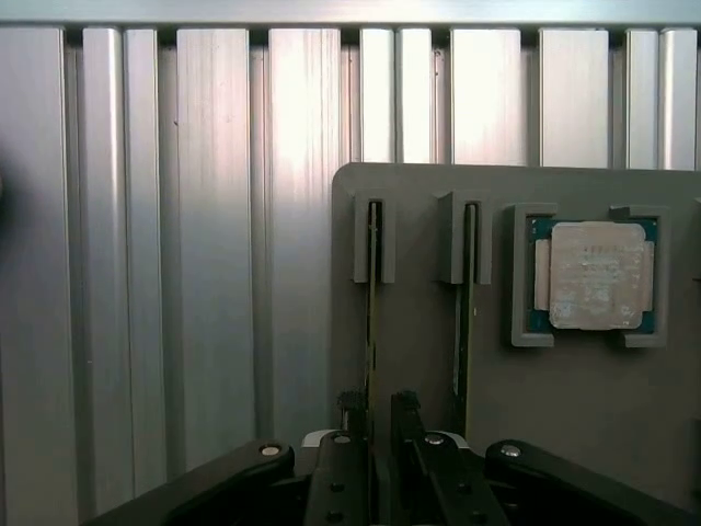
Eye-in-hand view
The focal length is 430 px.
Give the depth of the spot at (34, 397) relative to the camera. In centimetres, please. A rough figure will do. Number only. 19
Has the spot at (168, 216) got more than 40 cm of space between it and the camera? nope
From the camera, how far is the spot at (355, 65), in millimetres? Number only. 192
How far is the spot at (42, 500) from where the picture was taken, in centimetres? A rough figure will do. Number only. 19
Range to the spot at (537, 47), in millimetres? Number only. 193
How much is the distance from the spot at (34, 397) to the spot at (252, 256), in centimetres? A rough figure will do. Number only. 11
